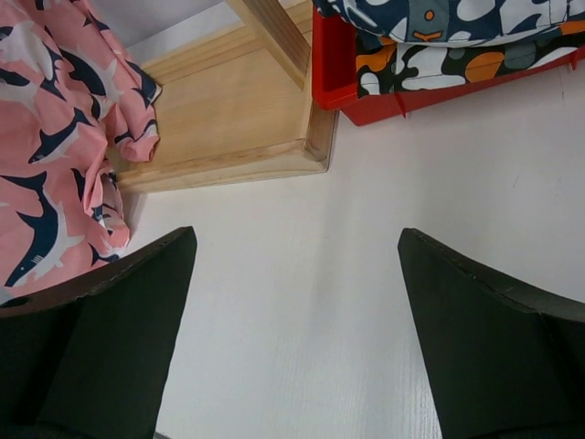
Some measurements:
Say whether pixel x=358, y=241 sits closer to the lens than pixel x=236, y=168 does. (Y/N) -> Y
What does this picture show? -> Two dark gripper fingers point over a white surface, with pink patterned fabric partly on a wooden tray or box on the left and folded patterned fabrics in a red container at the top right.
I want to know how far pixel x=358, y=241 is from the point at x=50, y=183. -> Roughly 47.0 cm
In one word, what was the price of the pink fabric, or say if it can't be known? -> Unknown
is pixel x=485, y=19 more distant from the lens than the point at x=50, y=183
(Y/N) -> N
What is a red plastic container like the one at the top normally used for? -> Holding or storing things
